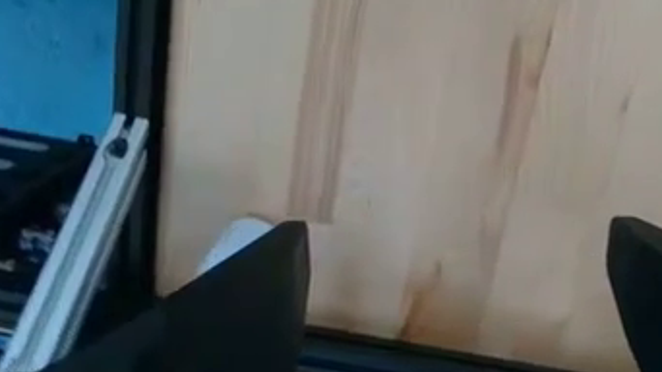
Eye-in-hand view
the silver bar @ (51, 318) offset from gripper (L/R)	19.6 cm left
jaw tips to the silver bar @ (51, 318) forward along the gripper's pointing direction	17.1 cm
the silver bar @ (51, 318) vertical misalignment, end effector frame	14.2 cm down
